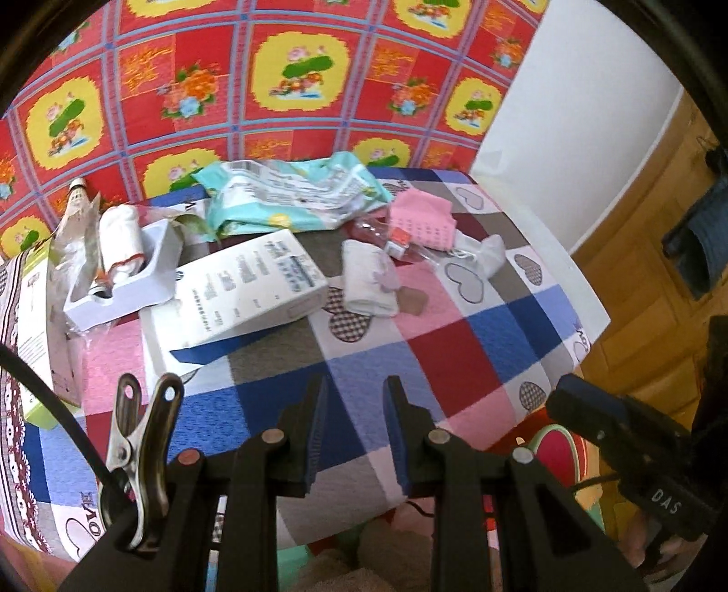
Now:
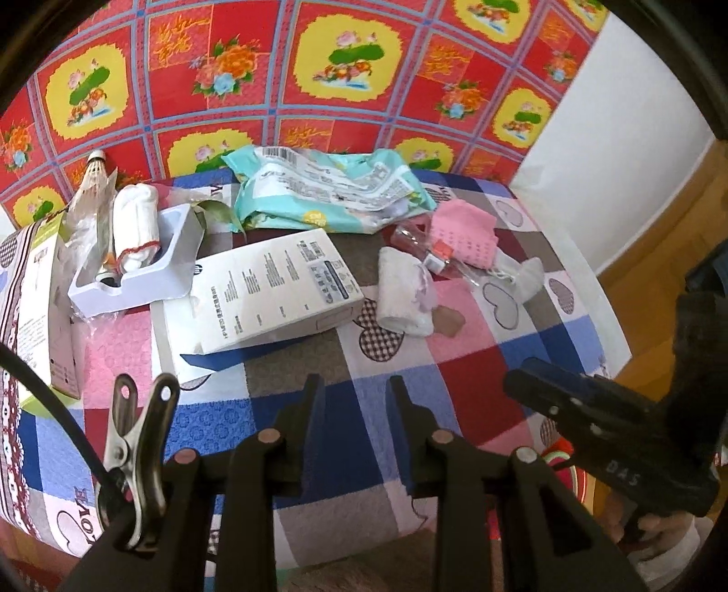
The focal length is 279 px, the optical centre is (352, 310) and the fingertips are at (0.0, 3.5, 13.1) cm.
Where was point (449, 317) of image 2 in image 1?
[413, 296]
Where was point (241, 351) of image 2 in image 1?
[223, 343]
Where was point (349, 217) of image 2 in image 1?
[311, 216]
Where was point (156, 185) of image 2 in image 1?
[136, 205]
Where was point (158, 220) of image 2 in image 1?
[141, 235]
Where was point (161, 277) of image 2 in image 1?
[148, 285]
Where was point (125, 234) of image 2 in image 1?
[113, 250]
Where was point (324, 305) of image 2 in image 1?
[293, 294]
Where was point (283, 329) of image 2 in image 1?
[258, 319]
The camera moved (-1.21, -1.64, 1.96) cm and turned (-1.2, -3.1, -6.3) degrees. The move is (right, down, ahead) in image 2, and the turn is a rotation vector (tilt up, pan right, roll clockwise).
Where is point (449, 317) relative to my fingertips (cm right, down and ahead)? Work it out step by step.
Same point in image 1: (413, 296)
Lens distortion: too large to triangulate
Estimated depth: about 23.2 cm
Right of the camera: about 8.5 cm
Down from the camera: about 0.6 cm
From the fingertips = (right, down, depth) - fingertips = (8.5, 0.6, 23.2) - (0.0, 3.5, 13.1) = (8.5, -2.9, 10.1) cm
Would closing now pinch that exact spot? no
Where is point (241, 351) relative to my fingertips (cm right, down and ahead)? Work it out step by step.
Same point in image 1: (223, 343)
Lens distortion: small
With the camera's turn undone = (223, 343) rotated by (1.2, 3.1, 6.3) degrees = (239, 323)
Parallax in y = 323 - 351 = -28 px
Pixels from centre = 323 - 310 = 13 px
Depth = (focal length * move down - pixels from centre * move ahead) / parallax = (279 * (-1.64) - 13 * 1.96) / (-28) = (-457.56 - 25.48) / (-28) = -483.04 / (-28) = 17.3 cm
Right of the camera: about -7.4 cm
Down from the camera: about 2.7 cm
From the fingertips = (right, down, depth) - fingertips = (-7.4, 2.7, 17.3) - (0.0, 3.5, 13.1) = (-7.4, -0.8, 4.2) cm
Would closing now pinch that exact spot? no
